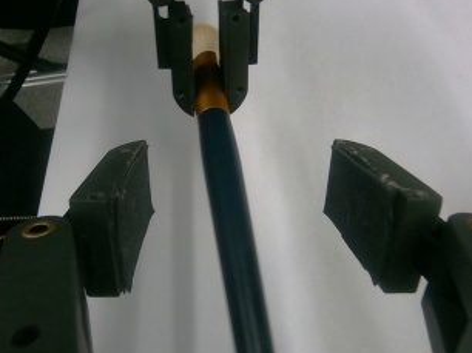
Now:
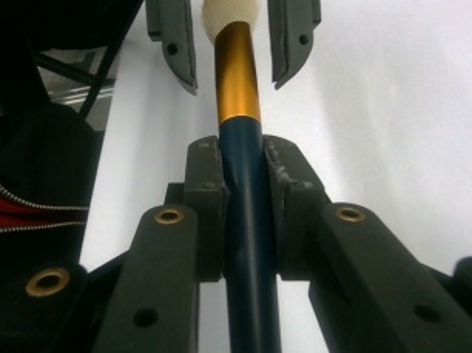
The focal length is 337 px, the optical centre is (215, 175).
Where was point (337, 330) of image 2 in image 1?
on the gripper
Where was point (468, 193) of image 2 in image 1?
hidden
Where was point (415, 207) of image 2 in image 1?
hidden
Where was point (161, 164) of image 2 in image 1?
hidden
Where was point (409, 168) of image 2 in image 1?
hidden
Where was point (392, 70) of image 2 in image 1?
[346, 83]
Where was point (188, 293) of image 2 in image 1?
on the gripper
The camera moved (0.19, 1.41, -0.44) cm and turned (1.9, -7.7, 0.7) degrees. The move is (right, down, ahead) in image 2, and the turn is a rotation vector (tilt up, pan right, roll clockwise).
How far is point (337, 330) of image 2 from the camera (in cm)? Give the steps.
Match in image 1: it moves with the camera, so can't triangulate
Depth by eye ≈ 6.6 cm
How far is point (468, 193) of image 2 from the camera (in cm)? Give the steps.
Match in image 1: hidden, so can't triangulate
Depth by eye ≈ 18.7 cm
